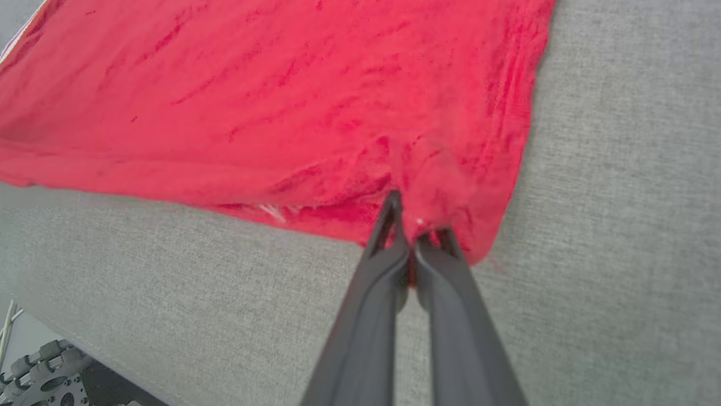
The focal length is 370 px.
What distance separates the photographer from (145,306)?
0.23 metres

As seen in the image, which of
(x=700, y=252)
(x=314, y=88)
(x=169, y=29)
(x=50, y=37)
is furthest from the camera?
(x=50, y=37)

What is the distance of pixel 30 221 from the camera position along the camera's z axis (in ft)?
0.93

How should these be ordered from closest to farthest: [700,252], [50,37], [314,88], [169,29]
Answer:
[700,252] → [314,88] → [169,29] → [50,37]

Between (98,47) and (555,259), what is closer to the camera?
(555,259)

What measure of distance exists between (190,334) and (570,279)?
7.50 inches

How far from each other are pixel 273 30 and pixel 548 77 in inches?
6.21

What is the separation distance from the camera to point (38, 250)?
27.6cm

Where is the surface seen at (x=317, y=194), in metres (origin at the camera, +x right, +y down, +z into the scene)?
(-0.020, -0.004, 0.178)

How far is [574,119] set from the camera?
0.15m

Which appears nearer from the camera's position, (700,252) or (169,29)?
(700,252)

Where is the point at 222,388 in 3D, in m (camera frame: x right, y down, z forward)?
(-0.068, 0.092, 0.197)

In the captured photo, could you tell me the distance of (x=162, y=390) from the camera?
0.714 ft

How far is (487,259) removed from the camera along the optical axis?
0.15 meters

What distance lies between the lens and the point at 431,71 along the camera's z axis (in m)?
0.17

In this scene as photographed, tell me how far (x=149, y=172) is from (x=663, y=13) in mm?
281

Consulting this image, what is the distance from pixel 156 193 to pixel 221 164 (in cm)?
4.5

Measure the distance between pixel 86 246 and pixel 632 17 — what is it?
0.33 metres

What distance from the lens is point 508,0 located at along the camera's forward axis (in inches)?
6.53

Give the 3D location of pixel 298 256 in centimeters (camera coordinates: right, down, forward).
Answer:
(-2.9, 2.6, 18.7)

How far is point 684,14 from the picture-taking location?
0.14 meters

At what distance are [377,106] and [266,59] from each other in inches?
3.15

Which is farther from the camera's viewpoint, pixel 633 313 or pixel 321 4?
pixel 321 4
